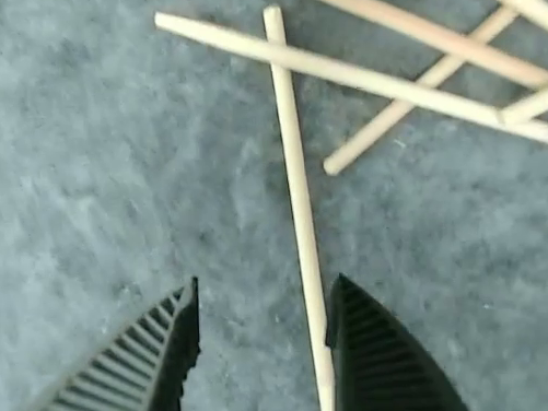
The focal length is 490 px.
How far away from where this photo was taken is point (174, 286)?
0.155 m

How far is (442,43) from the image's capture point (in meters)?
0.146

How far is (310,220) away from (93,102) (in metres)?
0.077

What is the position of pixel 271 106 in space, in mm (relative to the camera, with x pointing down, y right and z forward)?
(-30, -1, 152)

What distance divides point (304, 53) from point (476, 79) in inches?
2.02

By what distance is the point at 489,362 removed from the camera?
0.155 metres

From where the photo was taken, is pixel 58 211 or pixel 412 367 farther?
pixel 58 211

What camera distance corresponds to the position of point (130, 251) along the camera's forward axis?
0.510 ft

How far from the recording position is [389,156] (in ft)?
0.499

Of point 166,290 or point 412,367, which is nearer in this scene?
point 412,367

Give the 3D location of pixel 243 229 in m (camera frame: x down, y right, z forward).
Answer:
(0.007, -0.010, 0.154)

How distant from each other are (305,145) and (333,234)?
2.9cm

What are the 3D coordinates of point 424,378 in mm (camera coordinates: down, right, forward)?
(31, 27, 91)

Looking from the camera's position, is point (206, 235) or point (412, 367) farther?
point (206, 235)

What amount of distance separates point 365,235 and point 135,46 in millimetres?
92

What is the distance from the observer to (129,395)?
85 millimetres

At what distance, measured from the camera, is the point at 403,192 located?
0.500ft

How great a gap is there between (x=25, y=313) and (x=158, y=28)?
0.100m

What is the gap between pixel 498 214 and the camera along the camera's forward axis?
152 mm

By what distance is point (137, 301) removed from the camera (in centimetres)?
15.6

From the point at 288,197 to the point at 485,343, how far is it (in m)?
0.075
